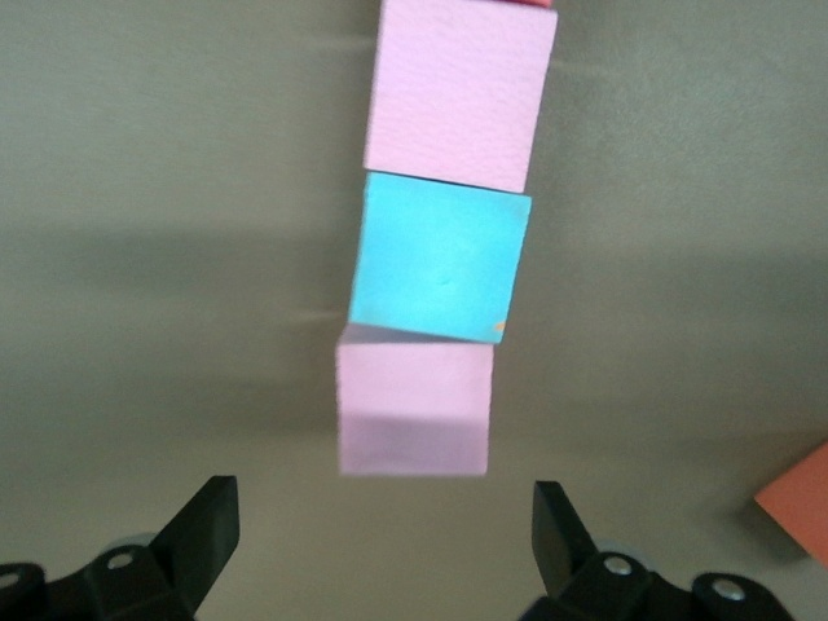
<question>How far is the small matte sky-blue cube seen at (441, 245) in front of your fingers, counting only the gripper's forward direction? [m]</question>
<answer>0.032 meters along the approach axis.</answer>
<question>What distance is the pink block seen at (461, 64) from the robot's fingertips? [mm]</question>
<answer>My estimate: 150 millimeters.</answer>
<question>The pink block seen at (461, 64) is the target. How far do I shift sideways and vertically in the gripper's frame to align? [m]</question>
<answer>Move 0.025 meters right and 0.147 meters up.</answer>
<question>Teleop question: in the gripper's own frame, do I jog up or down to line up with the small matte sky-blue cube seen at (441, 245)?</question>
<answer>It's up.</answer>
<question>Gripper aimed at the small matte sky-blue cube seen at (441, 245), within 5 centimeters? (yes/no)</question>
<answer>no</answer>
